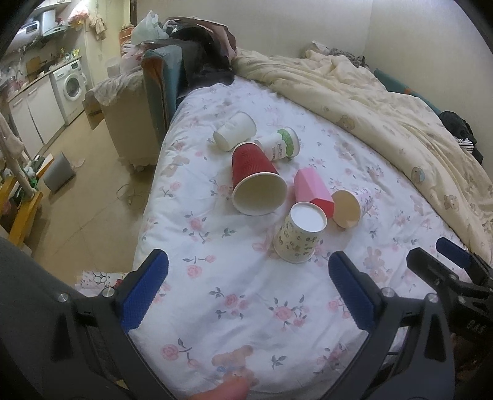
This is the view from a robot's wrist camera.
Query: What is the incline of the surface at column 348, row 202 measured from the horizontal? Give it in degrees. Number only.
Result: 86
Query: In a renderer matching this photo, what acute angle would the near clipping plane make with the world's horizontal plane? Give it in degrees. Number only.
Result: 40
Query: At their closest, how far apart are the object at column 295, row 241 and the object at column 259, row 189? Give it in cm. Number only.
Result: 3.6
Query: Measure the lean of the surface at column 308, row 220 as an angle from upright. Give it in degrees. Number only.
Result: 84
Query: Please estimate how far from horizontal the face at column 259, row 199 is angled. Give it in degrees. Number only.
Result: 78
